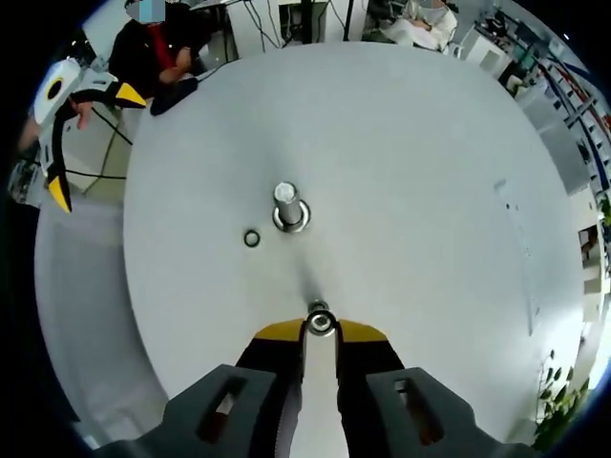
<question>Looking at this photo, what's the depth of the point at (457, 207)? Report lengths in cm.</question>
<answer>~21.3 centimeters</answer>
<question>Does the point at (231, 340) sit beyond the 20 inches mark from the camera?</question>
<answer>no</answer>
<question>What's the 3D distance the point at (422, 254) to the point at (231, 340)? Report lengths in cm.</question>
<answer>~22.3 centimeters</answer>
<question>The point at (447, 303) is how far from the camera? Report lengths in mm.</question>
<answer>~186 millimeters</answer>
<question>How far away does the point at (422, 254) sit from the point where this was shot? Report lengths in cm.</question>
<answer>~19.9 centimeters</answer>
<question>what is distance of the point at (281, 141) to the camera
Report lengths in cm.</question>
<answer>~22.9 centimeters</answer>
